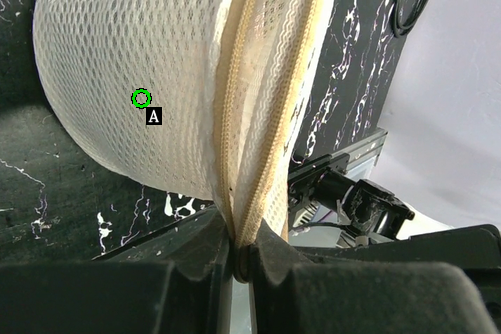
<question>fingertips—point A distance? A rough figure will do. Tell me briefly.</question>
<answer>Roughly 0.07 m.</answer>
